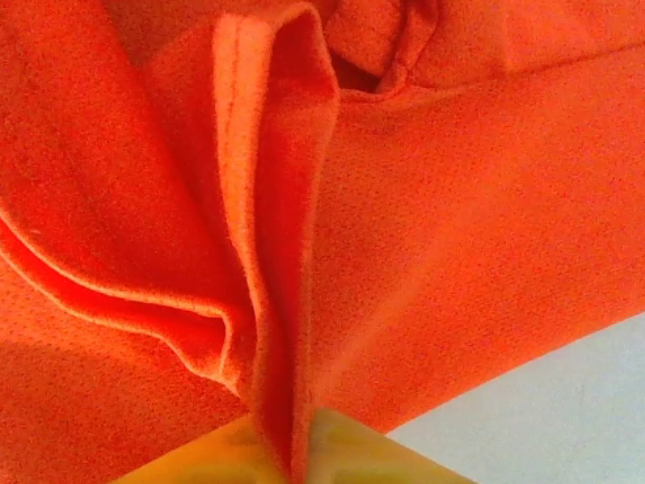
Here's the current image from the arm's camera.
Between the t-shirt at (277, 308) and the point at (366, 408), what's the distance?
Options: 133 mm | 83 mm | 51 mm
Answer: 51 mm
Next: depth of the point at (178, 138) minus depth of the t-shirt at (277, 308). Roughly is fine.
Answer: 20 mm
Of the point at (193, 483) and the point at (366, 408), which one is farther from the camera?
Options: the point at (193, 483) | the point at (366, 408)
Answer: the point at (366, 408)
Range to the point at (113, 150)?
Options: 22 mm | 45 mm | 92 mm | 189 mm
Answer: 92 mm
